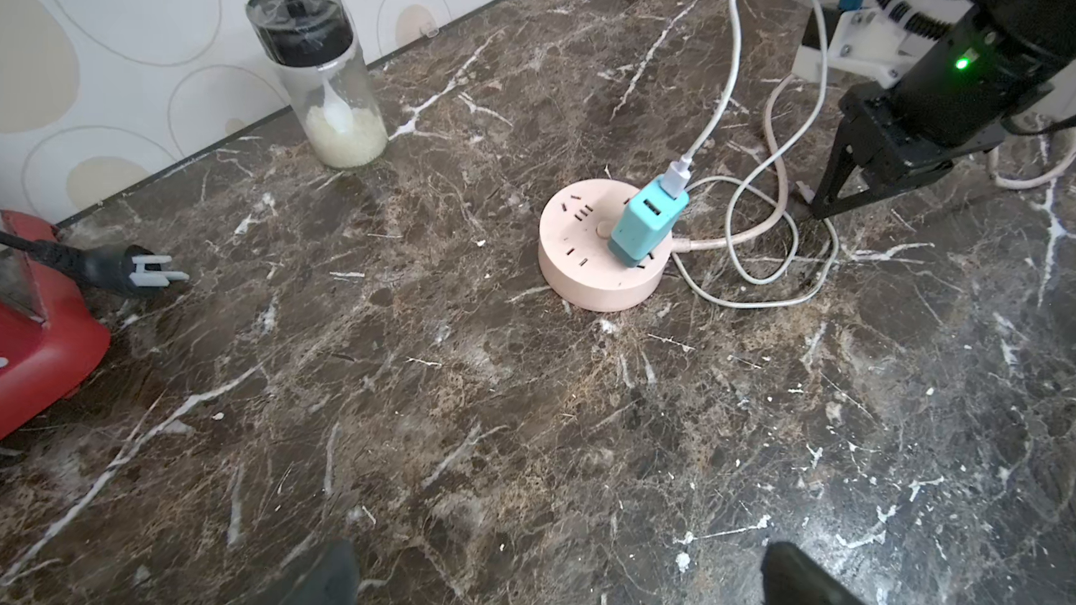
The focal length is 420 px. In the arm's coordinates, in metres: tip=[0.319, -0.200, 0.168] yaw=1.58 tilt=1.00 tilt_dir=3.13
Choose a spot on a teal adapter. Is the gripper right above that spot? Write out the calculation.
Teal adapter: at (653, 209)
Going straight down, the gripper lands at: (547, 575)
Gap right in the picture ≈ 0.064 m
Gap up in the picture ≈ 0.186 m
Picture right, in the arm's axes = (cos(yaw), sin(yaw)) = (cos(1.58), sin(1.58)) = (-0.009, 1.000)
Picture up, in the arm's axes = (-sin(yaw), cos(yaw)) = (-1.000, -0.009)
Move = gap right × picture right + gap up × picture up = 0.064 × (-0.009, 1.000) + 0.186 × (-1.000, -0.009) = (-0.187, 0.062) m
New position = tip + move = (0.319, -0.200) + (-0.187, 0.062) = (0.132, -0.138) m
Length of the move = √((-0.187)² + 0.062²) = 0.197 m
Lined up (within 0.02 m)? 0.197 ≥ 0.02, so no
